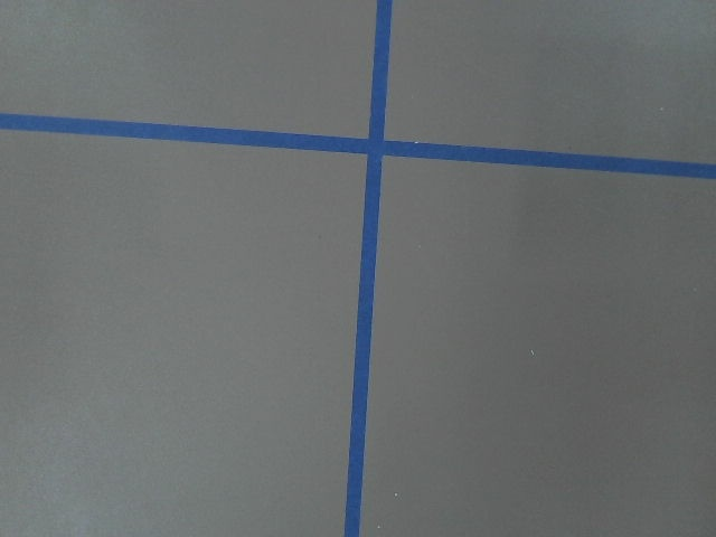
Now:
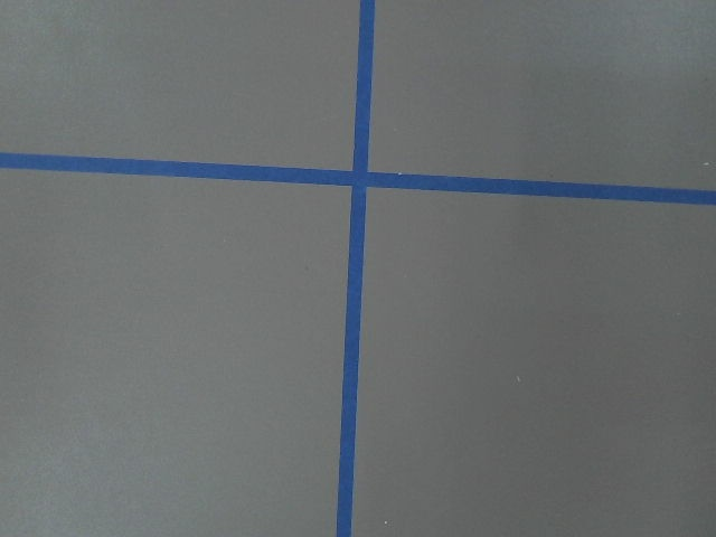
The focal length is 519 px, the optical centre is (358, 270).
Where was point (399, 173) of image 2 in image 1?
[416, 143]
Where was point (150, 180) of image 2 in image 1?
[163, 145]
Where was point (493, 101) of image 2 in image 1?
[512, 71]
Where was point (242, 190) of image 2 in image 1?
[256, 157]
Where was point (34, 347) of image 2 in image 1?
[43, 312]
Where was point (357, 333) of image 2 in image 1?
[370, 304]
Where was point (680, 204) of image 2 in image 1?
[698, 178]
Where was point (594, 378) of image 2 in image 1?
[608, 353]
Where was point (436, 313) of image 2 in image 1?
[451, 285]
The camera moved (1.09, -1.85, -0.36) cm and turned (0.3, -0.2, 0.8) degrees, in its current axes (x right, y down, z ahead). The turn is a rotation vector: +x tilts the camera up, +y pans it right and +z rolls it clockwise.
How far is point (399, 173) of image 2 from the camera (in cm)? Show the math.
Same point in image 1: (416, 143)
Lens distortion: small
Corrected for the turn = (416, 143) rotated by (-0.3, 0.2, -0.8) degrees = (416, 145)
Disparity in y = 145 - 173 = -28 px
Pixels from centre = 145 - 270 = -125 px
Depth = (focal length * move down - pixels from centre * move ahead) / disparity = (519 * (-1.85) - (-125) * (-0.36)) / (-28) = (-960.15 - 45) / (-28) = -1005.15 / (-28) = 35.9 cm
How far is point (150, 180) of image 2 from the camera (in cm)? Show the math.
Same point in image 1: (163, 145)
Lens distortion: small
Corrected for the turn = (163, 145) rotated by (-0.3, 0.2, -0.8) degrees = (164, 151)
Disparity in y = 151 - 180 = -29 px
Pixels from centre = 151 - 270 = -119 px
Depth = (focal length * move down - pixels from centre * move ahead) / disparity = (519 * (-1.85) - (-119) * (-0.36)) / (-29) = (-960.15 - 42.84) / (-29) = -1002.99 / (-29) = 34.6 cm
